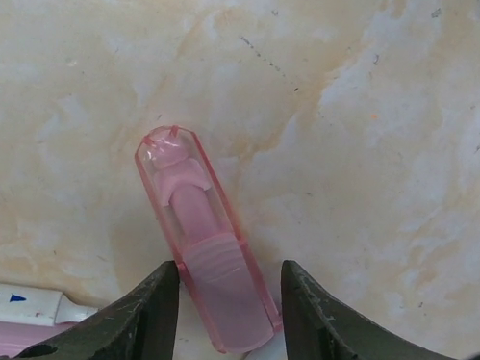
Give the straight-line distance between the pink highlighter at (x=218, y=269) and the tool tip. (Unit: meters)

about 0.012 m

